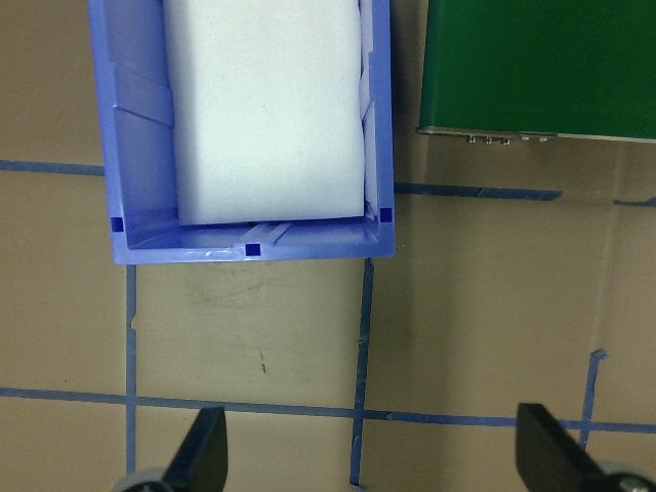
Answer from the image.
Comparing point (85, 443) and point (289, 40), the smaller distance from the camera belongs to point (289, 40).
Along the camera's viewing axis, point (595, 264) is 47.7 cm out.
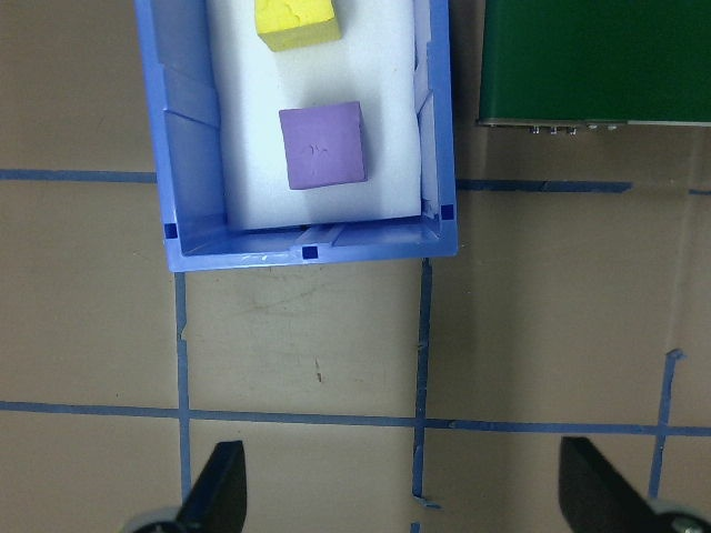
Comparing point (30, 359) and point (310, 235), the smaller distance from the camera belongs to point (310, 235).
Along the camera's viewing axis, point (183, 390) is 52.7 cm out.
